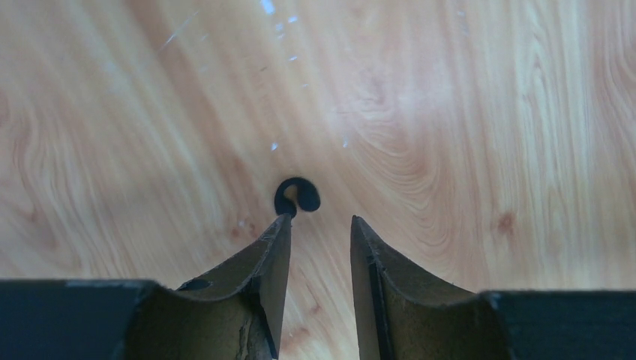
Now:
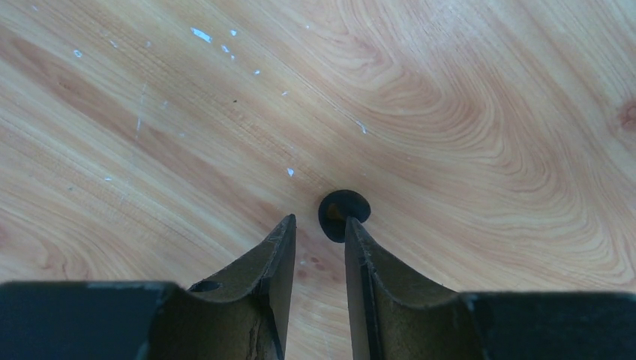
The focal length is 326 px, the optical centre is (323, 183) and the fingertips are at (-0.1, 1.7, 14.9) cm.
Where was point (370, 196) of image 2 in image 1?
[323, 196]
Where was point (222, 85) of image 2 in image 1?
[260, 51]
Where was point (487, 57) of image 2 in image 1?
[447, 140]
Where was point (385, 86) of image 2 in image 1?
[376, 122]
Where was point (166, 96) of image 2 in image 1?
[210, 32]
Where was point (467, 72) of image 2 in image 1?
[431, 143]
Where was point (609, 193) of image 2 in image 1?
[472, 268]
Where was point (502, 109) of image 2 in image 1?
[439, 179]
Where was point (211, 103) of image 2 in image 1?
[243, 59]
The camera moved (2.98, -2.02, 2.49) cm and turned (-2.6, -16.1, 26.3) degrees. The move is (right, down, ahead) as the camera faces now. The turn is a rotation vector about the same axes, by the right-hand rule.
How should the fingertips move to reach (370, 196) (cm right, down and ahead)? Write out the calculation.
Same point in image 1: (323, 196)
Lens distortion: small
Corrected for the turn = (323, 196) rotated by (2.6, 16.1, -26.3) degrees = (416, 159)
Parallax in x = 416 - 370 = 46 px
Pixels from centre = 416 - 323 = 93 px
Depth = (focal length * move right - pixels from centre * move ahead) / parallax = (326 * 2.98 - 93 * 2.49) / 46 = (971.48 - 231.57) / 46 = 739.91 / 46 = 16.1 cm
Right of the camera = (x - centre x) * depth / focal length = (370 - 323) * 16.1 / 326 = 2.3 cm
Down from the camera = (y - centre y) * depth / focal length = (196 - 183) * 16.1 / 326 = 0.6 cm
Offset = (right, down, depth) - fingertips = (2.3, 0.6, 16.1) - (-0.1, 1.7, 14.9) = (2.4, -1.1, 1.2) cm
Between the fingers? no
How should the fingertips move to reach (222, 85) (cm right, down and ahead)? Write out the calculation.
Same point in image 1: (260, 51)
Lens distortion: small
Corrected for the turn = (260, 51) rotated by (2.6, 16.1, -26.3) degrees = (295, 60)
Parallax in x = 295 - 222 = 73 px
Pixels from centre = 295 - 323 = -28 px
Depth = (focal length * move right - pixels from centre * move ahead) / parallax = (326 * 2.98 - (-28) * 2.49) / 73 = (971.48 - (-69.72)) / 73 = 1041.2 / 73 = 14.3 cm
Right of the camera = (x - centre x) * depth / focal length = (222 - 323) * 14.3 / 326 = -4.4 cm
Down from the camera = (y - centre y) * depth / focal length = (85 - 183) * 14.3 / 326 = -4.3 cm
Offset = (right, down, depth) - fingertips = (-4.4, -4.3, 14.3) - (-0.1, 1.7, 14.9) = (-4.3, -6.0, -0.6) cm
Between the fingers? no
